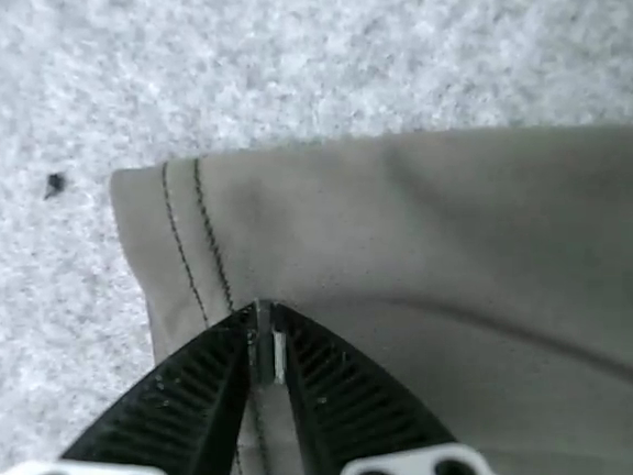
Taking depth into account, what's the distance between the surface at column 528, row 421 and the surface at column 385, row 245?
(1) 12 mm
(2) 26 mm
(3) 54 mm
3
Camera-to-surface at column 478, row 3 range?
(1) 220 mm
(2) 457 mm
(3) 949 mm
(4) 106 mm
4
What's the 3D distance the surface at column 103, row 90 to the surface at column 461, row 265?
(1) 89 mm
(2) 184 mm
1
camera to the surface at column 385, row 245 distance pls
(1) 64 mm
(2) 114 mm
2
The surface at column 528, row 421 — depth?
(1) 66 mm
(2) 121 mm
2
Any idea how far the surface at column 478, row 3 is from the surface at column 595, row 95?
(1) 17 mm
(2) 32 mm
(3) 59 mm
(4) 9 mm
2
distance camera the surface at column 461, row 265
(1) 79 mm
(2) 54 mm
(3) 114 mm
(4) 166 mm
3
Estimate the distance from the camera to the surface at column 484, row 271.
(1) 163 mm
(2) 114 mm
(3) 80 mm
2
